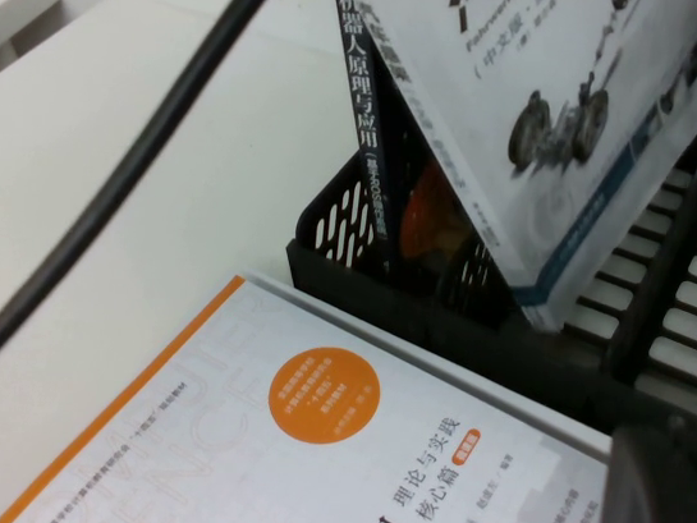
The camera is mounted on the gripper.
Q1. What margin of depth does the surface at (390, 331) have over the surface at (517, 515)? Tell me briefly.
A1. The surface at (390, 331) is more remote from the camera than the surface at (517, 515) by 0.084m.

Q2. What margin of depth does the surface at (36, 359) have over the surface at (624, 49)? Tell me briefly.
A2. The surface at (36, 359) is more remote from the camera than the surface at (624, 49) by 0.095m.

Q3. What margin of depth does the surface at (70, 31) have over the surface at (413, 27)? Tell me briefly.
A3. The surface at (70, 31) is more remote from the camera than the surface at (413, 27) by 0.423m.

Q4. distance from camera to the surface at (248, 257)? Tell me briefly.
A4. The distance between the lens and the surface at (248, 257) is 0.494m.

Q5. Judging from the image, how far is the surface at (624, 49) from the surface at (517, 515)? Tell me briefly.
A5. Going straight from the surface at (624, 49) to the surface at (517, 515) covers 0.216m.

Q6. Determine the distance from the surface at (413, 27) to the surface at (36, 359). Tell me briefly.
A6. The surface at (413, 27) and the surface at (36, 359) sit about 0.318m from each other.

